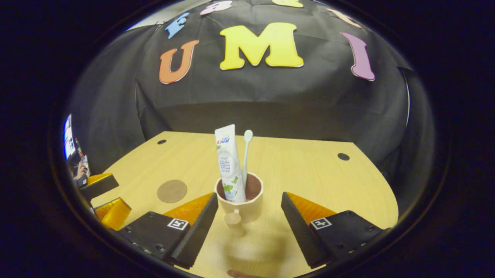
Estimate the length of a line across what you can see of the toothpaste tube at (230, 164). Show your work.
Physical span ≈ 2.9 cm
Endpoints: (219, 166), (239, 163)
Span in pixels = √((239 - 219)² + (166 - 163)²) = 20 px
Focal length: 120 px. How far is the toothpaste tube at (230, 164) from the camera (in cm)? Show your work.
Depth = focal length × physical span / span in pixels = 120 × 2.9 / 20 = 17.4 cm
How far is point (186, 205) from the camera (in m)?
0.099
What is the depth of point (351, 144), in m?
0.434
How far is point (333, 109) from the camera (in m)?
0.408
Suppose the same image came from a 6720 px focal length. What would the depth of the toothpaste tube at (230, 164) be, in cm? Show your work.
Depth = focal length × physical span / span in pixels = 6720 × 2.9 / 20 = 974.4 cm
